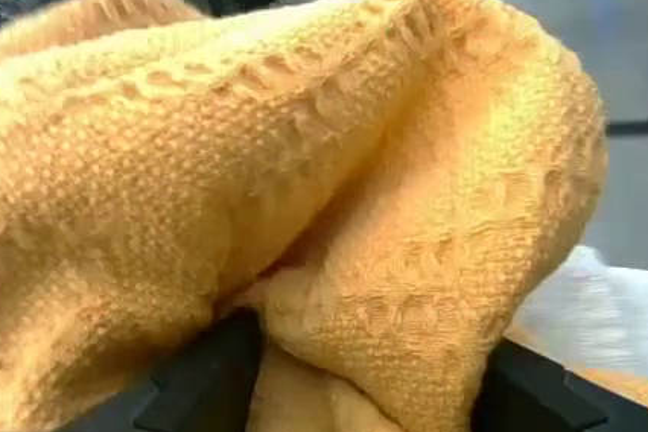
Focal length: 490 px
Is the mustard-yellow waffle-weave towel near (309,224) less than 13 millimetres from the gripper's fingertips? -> No.
